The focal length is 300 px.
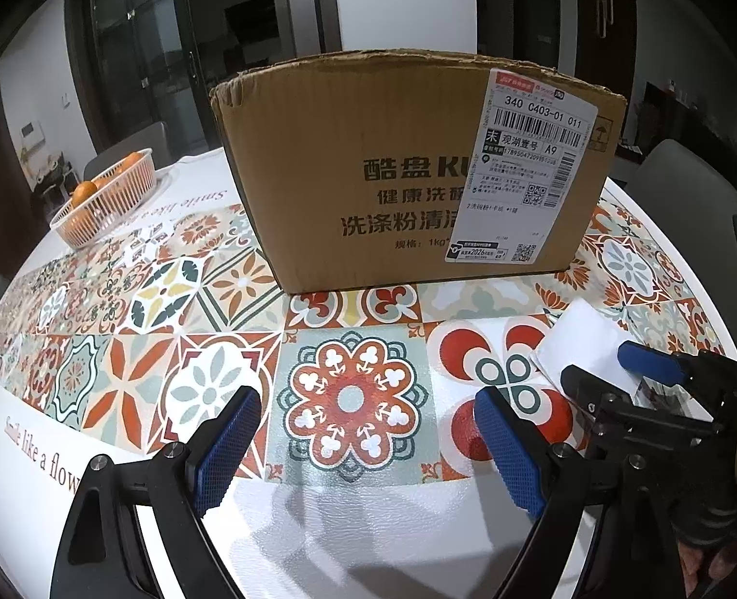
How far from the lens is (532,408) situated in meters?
0.141

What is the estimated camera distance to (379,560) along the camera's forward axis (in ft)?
0.321

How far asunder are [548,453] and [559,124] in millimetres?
156

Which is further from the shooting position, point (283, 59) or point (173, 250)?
point (283, 59)

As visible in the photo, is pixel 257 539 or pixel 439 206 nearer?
pixel 257 539

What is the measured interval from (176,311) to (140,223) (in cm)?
26.2

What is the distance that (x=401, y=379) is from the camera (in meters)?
0.162

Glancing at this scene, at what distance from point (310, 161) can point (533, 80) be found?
12.0 cm

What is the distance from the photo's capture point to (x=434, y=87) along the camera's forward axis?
0.106 meters

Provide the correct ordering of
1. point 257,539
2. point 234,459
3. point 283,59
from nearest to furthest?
point 234,459 < point 257,539 < point 283,59

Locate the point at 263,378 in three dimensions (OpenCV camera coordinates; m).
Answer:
(-0.063, 0.047, 0.168)

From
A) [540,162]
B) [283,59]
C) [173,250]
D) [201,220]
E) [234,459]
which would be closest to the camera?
[234,459]

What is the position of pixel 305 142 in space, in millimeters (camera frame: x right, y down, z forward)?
(-30, -75, 125)

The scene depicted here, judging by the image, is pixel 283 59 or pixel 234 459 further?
pixel 283 59

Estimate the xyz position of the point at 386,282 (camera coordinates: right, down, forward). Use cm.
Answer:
(1.3, -1.2, 20.6)

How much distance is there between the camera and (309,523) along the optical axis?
0.368 ft

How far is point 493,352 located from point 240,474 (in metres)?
0.163

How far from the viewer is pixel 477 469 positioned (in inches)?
4.89

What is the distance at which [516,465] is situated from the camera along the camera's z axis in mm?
72

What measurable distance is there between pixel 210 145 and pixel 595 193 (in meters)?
1.733

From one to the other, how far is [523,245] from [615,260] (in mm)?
142

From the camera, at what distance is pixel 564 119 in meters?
0.112

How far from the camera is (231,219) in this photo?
300 millimetres
